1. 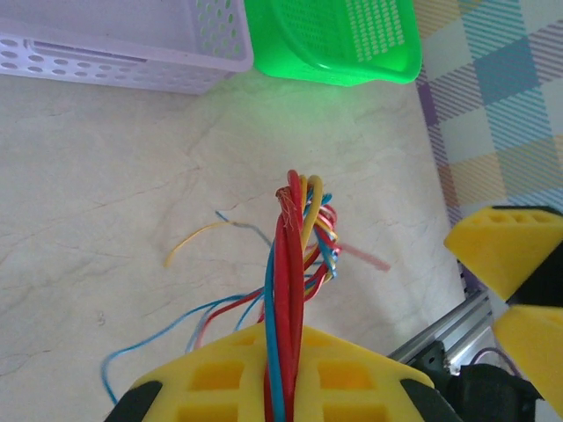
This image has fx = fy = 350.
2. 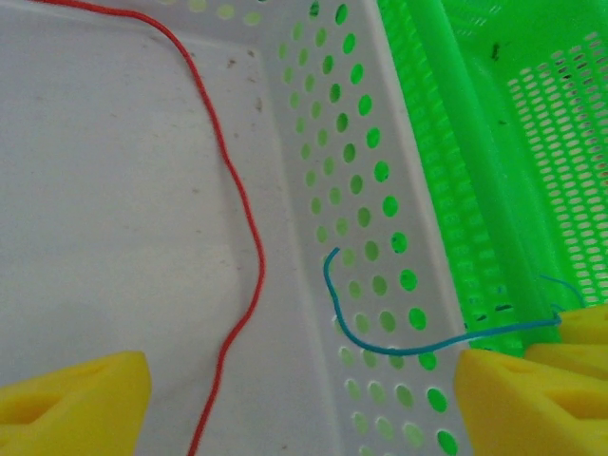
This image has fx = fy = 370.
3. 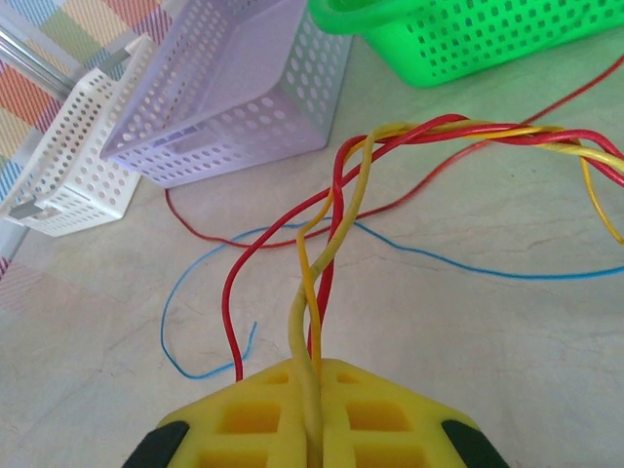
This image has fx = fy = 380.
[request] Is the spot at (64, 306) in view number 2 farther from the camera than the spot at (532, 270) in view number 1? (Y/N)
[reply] N
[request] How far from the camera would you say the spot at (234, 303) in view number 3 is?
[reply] 30.7 centimetres
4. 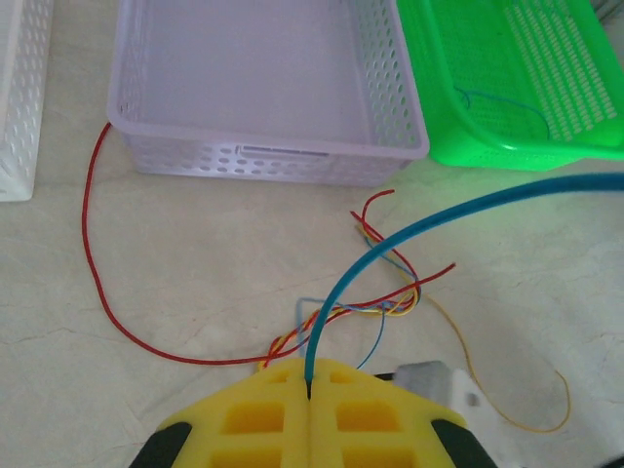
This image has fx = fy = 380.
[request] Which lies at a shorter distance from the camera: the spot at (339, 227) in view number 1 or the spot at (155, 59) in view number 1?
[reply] the spot at (155, 59) in view number 1
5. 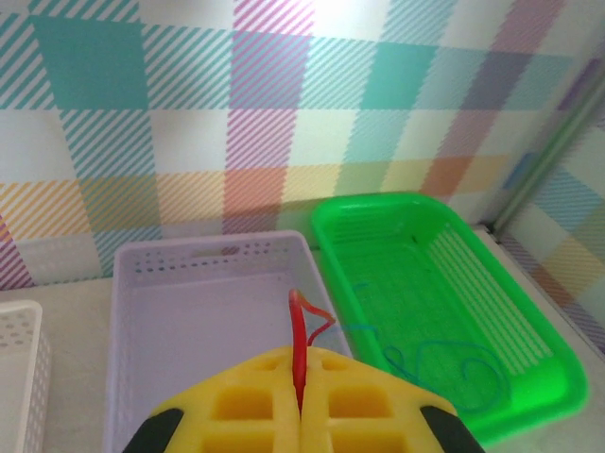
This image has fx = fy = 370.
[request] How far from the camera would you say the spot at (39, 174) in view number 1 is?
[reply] 26.0 centimetres
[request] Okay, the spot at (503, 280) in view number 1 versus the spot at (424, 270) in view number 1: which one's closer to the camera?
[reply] the spot at (503, 280) in view number 1
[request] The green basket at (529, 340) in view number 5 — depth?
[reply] 49.8 centimetres
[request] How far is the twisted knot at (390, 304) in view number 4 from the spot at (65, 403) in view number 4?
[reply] 26.7 centimetres
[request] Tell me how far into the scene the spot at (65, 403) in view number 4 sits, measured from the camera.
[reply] 25.9 centimetres
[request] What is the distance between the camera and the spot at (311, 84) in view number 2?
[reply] 18.0 centimetres
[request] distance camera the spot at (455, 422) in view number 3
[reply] 6.3 centimetres
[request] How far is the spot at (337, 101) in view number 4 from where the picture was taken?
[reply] 42.6 centimetres
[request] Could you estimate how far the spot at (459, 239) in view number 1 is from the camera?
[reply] 18.9 centimetres
